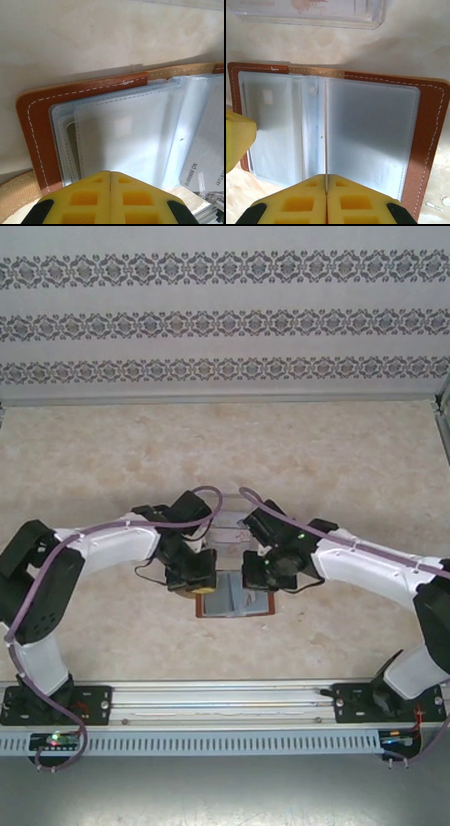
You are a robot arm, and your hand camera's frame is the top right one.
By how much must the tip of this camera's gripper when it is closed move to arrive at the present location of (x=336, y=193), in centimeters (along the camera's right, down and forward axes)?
(0.5, -0.5, -2.3)

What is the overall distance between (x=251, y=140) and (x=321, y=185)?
3.30 inches

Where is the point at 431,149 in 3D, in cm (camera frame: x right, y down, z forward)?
(5.7, 2.3, 11.5)

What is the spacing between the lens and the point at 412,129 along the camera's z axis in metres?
0.115

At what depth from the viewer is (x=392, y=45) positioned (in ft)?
0.358

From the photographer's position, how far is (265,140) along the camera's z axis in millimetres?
146

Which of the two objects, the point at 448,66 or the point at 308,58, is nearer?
the point at 448,66

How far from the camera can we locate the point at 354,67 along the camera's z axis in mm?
120

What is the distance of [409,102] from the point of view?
112 millimetres

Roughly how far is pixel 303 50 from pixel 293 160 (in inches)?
3.22

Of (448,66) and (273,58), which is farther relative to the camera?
(273,58)

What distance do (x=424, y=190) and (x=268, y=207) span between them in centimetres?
10.6

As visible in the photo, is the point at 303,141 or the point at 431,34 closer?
the point at 431,34

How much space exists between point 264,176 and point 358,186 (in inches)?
4.56

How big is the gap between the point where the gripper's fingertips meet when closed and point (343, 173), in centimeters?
4.7

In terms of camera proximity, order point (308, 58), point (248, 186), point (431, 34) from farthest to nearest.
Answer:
point (248, 186) → point (308, 58) → point (431, 34)

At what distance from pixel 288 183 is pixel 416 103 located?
11.5 centimetres

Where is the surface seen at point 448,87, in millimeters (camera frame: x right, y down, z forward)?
(61, -13, 105)

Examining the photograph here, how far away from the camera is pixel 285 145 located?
140mm

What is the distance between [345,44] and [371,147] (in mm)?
70

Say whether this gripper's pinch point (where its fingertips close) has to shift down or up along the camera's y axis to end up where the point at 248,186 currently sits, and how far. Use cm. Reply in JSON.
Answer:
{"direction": "down", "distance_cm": 4.3}

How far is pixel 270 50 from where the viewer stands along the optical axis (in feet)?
0.441

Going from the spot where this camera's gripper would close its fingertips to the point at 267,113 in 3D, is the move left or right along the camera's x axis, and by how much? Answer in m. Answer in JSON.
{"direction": "left", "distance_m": 0.049}

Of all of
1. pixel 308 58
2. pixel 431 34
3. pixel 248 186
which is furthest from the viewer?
pixel 248 186

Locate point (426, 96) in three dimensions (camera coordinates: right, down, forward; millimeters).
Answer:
(51, -9, 109)

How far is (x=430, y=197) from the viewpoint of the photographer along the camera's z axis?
0.420 feet

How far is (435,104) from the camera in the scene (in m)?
0.108
